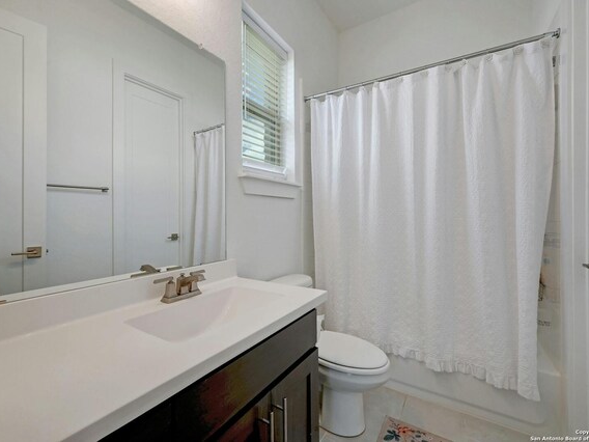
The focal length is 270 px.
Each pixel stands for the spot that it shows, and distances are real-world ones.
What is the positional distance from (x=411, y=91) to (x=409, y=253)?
0.97m

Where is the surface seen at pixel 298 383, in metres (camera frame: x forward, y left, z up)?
(0.85, -0.01, -0.51)

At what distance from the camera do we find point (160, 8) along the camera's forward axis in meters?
0.99

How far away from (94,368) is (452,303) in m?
1.66

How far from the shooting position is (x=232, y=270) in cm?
127

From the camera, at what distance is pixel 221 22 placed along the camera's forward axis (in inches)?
49.2

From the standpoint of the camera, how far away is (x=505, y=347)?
142cm

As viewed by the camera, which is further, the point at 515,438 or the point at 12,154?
the point at 515,438

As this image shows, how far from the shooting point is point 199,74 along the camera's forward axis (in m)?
1.15

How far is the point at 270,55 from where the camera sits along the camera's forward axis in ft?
5.58

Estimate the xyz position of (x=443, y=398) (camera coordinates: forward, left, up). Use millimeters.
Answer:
(1617, -882, -1057)

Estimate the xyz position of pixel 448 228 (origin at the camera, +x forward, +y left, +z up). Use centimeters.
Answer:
(157, -88, -4)

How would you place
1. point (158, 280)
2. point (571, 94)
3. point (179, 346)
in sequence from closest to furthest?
1. point (179, 346)
2. point (158, 280)
3. point (571, 94)

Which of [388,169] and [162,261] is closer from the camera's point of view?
[162,261]

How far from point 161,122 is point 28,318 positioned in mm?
723

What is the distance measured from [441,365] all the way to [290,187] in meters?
1.39

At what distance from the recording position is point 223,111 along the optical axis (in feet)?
4.10

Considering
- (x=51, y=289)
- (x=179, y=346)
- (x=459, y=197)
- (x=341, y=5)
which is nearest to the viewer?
(x=179, y=346)

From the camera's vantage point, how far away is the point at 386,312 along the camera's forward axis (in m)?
1.72

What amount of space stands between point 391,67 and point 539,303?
1.93 m

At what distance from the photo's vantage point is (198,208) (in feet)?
3.73

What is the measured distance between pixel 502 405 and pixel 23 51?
2.43 meters
